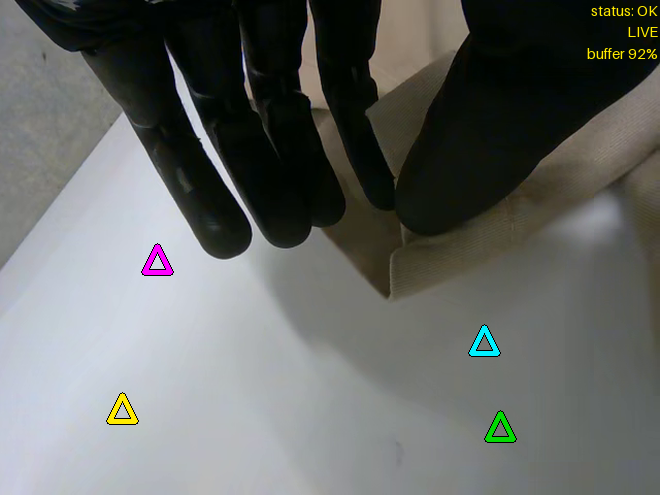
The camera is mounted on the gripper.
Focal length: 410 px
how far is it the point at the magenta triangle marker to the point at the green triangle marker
Roughly 0.230m
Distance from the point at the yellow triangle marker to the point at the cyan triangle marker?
Roughly 0.183m
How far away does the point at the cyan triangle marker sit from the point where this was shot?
Roughly 0.118m
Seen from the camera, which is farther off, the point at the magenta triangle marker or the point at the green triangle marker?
The point at the magenta triangle marker
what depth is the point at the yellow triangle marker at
Roughly 0.205m
